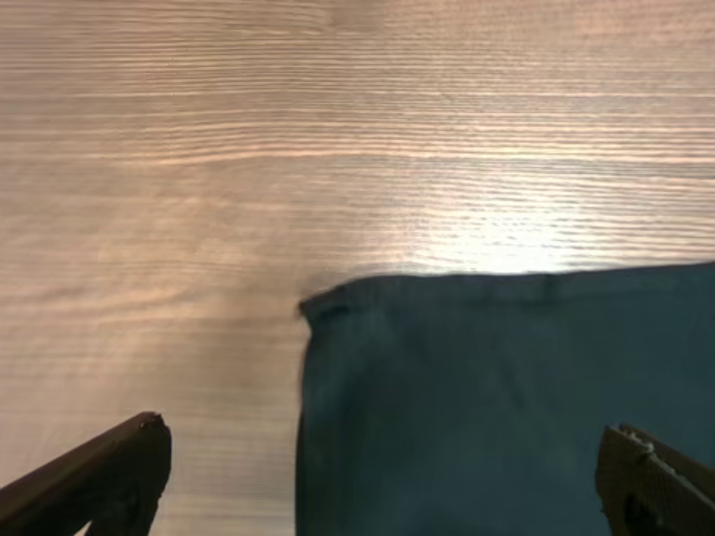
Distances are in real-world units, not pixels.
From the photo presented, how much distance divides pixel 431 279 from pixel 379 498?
0.133 meters

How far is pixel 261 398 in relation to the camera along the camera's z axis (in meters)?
0.294

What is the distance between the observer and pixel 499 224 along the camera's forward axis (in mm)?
297

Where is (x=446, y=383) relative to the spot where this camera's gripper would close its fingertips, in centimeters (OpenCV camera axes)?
(4.9, 3.5, 19.2)

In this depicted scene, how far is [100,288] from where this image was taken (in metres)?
0.307

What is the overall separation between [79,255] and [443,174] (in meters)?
0.233

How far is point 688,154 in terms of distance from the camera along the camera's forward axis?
0.966 feet

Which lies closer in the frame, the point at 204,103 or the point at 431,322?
the point at 431,322

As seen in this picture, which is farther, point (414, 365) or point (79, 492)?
point (414, 365)

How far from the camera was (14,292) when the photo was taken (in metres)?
0.311

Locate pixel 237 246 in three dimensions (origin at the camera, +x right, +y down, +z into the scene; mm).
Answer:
(-74, -13, 305)

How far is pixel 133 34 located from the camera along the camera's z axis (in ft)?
1.068

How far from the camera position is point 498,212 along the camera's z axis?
11.73 inches

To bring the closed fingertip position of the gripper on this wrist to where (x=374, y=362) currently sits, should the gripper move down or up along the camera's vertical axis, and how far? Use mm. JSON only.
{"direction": "down", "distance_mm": 23}

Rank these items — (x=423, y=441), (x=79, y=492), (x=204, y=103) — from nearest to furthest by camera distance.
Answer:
(x=79, y=492)
(x=423, y=441)
(x=204, y=103)

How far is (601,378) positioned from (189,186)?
0.280 m

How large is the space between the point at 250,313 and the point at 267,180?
83mm

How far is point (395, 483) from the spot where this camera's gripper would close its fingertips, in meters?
0.211

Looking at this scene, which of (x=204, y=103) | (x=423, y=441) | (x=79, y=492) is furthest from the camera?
(x=204, y=103)

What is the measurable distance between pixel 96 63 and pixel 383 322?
25.2 cm

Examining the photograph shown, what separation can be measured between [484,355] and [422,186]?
111 millimetres

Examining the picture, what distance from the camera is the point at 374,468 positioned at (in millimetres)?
285

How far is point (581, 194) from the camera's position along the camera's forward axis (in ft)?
0.971

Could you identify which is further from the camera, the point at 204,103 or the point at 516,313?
the point at 204,103

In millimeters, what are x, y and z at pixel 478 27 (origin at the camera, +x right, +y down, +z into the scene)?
(80, -158, 312)

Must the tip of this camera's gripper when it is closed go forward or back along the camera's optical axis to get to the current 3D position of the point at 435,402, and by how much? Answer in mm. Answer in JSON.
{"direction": "forward", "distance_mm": 192}

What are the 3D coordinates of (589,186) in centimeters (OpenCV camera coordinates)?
(14.6, -5.1, 29.6)
